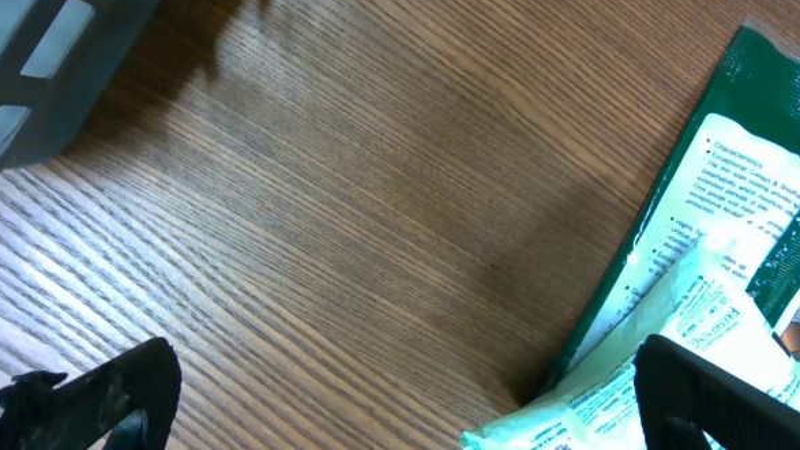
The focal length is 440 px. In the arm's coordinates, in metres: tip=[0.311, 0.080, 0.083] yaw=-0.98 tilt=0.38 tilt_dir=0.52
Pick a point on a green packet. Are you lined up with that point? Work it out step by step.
Green packet: pixel (752, 169)
Going straight down, the gripper lands at: (402, 268)
Error right in the picture ≈ 0.144 m
Error up in the picture ≈ 0.044 m
Picture right, in the arm's axes = (cos(yaw), sin(yaw)) = (cos(-0.98), sin(-0.98)) = (0.557, -0.830)
Picture up, in the arm's axes = (-sin(yaw), cos(yaw)) = (0.830, 0.557)
Move = error right × picture right + error up × picture up = 0.144 × (0.557, -0.830) + 0.044 × (0.830, 0.557) = (0.117, -0.095) m
Target = tip + move = (0.311, 0.080) + (0.117, -0.095) = (0.428, -0.015) m
Distance to move = √(0.117² + (-0.095)²) = 0.151 m
Lined up (within 0.02 m)? 0.151 ≥ 0.02, so no
